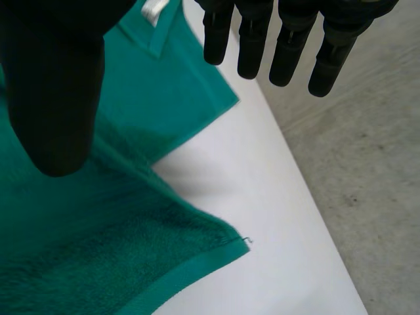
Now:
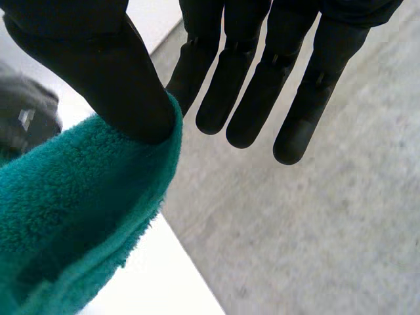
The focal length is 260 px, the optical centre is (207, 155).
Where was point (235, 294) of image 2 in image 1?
[341, 201]
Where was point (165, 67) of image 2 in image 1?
out of view
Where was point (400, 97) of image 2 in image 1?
out of view
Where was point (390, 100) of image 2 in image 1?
out of view
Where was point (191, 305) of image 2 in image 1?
[293, 195]
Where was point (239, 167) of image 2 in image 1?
[389, 49]
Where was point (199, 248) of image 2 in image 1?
[305, 144]
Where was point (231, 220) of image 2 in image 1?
[358, 117]
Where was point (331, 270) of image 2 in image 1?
out of view
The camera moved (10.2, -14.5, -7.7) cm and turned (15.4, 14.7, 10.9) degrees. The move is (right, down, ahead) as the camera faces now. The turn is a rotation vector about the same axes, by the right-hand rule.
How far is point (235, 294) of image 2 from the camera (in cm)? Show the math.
Match in image 1: (341, 201)
Lens distortion: small
With the camera's turn undone = (341, 201) rotated by (-15.4, -14.7, -10.9) degrees = (284, 249)
Disparity in x = 284 - 235 = 49 px
Pixels from centre = 284 - 207 = 77 px
Depth = (focal length × move right - pixels from centre × move ahead) / disparity = (260 × 10.2 - 77 × (-7.7)) / 49 = (2652 - (-592.9)) / 49 = 3244.9 / 49 = 66.2 cm
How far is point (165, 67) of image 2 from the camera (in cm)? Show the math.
Match in image 1: out of view, so can't triangulate
Depth ≈ 90.3 cm
